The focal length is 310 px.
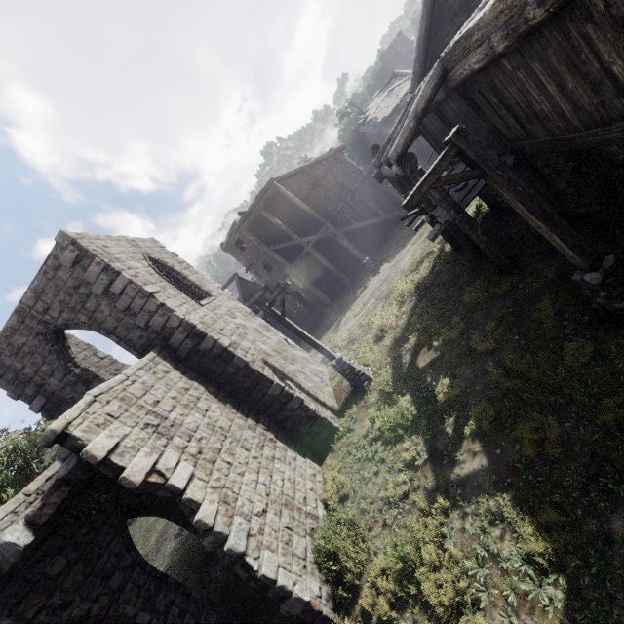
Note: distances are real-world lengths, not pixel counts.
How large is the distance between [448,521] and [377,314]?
409 inches

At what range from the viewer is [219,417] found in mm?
9492

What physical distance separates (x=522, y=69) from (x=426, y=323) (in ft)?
25.6

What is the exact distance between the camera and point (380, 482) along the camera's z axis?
8.41 metres

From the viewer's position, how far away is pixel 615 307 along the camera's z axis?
5699 mm

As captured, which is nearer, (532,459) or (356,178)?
(532,459)

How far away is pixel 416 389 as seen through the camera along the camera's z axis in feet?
33.1

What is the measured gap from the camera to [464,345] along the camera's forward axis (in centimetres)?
951

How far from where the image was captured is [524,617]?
14.5ft

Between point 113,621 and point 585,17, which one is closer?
point 585,17

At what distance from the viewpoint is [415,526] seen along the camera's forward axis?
659 cm

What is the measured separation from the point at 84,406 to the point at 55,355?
544cm

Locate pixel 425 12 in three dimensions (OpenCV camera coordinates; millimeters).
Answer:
(3979, -10503, 10930)

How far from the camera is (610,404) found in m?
5.12

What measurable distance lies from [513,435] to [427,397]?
3286 millimetres

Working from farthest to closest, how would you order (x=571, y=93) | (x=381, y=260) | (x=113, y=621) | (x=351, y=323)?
(x=381, y=260) > (x=351, y=323) > (x=113, y=621) > (x=571, y=93)

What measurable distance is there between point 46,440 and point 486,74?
1182 cm

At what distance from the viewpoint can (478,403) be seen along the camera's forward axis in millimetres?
7535

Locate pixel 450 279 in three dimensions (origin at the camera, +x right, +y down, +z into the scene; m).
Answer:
(5.80, -1.36, 13.03)

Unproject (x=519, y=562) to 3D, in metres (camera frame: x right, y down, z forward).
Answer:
(3.22, 3.89, 4.85)

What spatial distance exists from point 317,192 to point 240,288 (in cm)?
1105

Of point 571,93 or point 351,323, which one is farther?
point 351,323

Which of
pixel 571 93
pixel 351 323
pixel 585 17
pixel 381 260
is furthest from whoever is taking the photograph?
pixel 381 260
